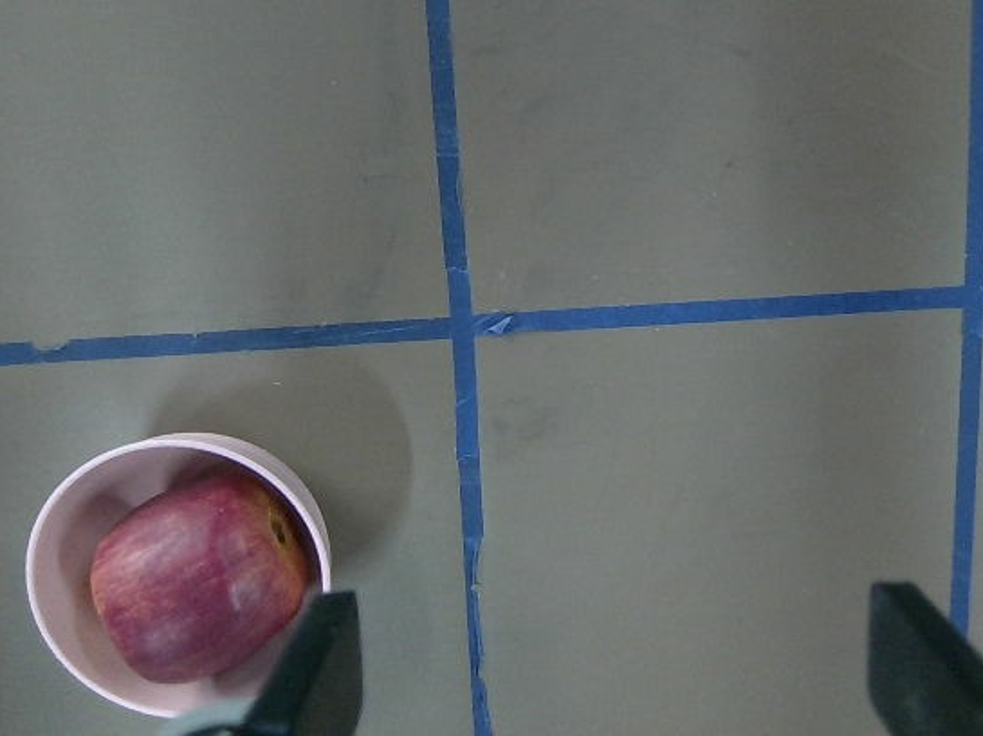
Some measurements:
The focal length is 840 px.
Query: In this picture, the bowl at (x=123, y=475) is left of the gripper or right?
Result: left
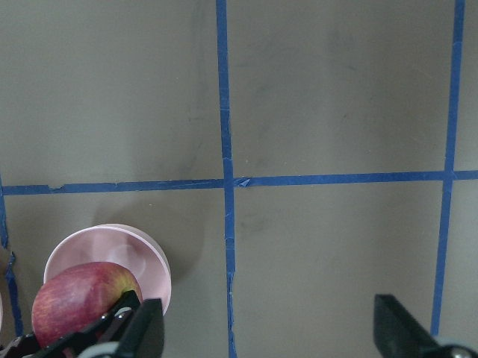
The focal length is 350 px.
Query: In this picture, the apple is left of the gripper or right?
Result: left
